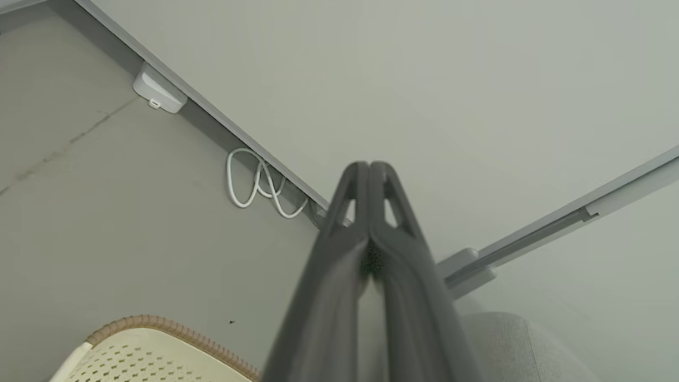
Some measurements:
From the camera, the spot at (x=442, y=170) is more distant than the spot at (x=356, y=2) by 0.180 m.
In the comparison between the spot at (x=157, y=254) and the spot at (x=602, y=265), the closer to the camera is the spot at (x=157, y=254).
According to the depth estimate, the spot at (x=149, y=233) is 0.657 m from the camera.
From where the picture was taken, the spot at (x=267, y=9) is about 0.659 m away.
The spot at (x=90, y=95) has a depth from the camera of 0.700 m.
